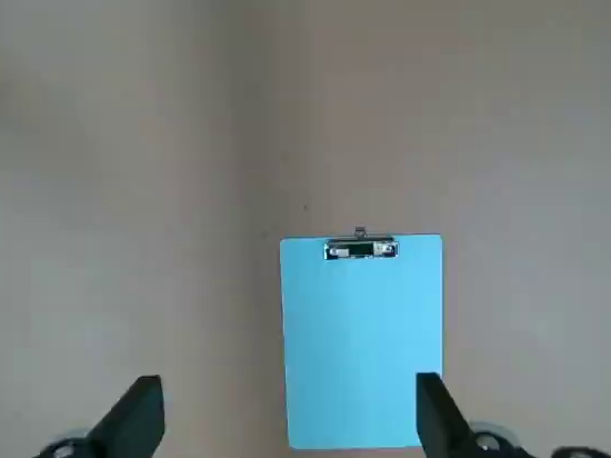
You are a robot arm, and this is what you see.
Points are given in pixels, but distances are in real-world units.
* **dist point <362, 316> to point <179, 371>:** 280 millimetres.
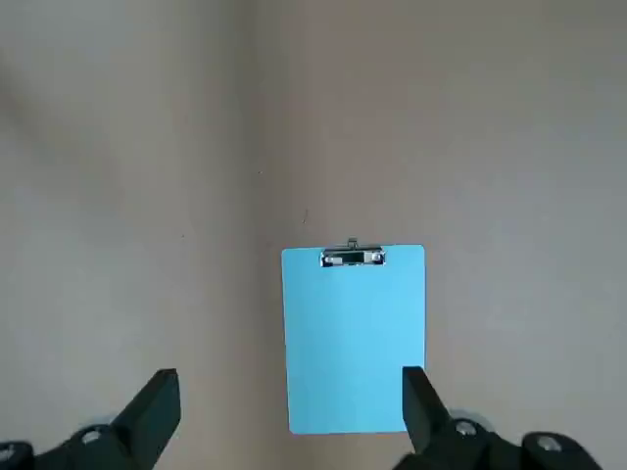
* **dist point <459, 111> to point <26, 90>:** 650 millimetres.
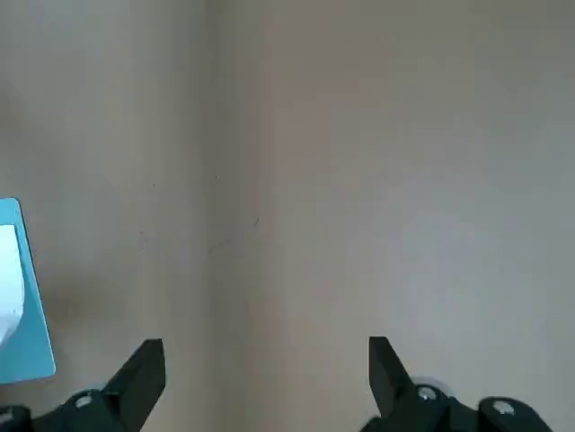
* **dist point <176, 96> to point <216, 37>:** 113 millimetres.
